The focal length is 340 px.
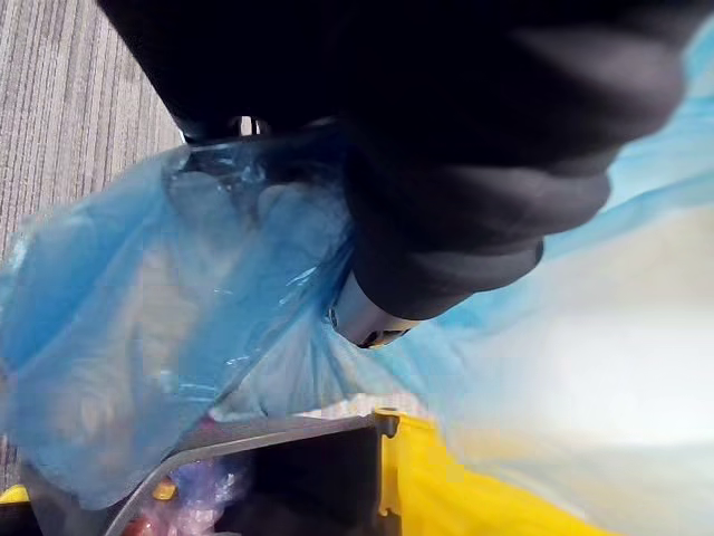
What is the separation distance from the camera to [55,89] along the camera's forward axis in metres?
0.477

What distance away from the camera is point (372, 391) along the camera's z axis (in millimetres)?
132

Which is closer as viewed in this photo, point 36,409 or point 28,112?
point 36,409

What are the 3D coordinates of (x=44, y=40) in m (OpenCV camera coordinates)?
(-0.462, -0.344, 0.468)

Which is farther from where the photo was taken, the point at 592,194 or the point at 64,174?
the point at 64,174

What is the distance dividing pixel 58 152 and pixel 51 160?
15 millimetres

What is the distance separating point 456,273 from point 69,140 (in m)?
0.644

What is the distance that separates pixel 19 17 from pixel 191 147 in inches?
24.85

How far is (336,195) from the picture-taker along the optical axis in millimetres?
91

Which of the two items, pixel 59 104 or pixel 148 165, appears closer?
pixel 148 165

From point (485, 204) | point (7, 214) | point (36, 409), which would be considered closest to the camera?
point (485, 204)

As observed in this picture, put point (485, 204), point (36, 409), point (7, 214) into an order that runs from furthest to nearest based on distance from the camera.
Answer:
point (7, 214) → point (36, 409) → point (485, 204)

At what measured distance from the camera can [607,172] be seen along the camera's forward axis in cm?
6.7

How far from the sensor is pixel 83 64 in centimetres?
50.2

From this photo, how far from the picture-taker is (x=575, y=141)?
0.171 ft

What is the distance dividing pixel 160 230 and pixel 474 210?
3.75 inches

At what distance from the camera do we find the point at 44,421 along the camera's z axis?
0.109 m

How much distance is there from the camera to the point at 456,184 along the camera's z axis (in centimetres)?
5.6

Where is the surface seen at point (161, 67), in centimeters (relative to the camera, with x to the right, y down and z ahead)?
(-4.7, -4.9, 7.7)

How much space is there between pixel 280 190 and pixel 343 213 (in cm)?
2.0

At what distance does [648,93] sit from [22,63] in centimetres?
70.5

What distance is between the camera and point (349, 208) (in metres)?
0.077

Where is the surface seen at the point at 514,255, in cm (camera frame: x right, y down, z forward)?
(3.4, -0.6, 7.6)
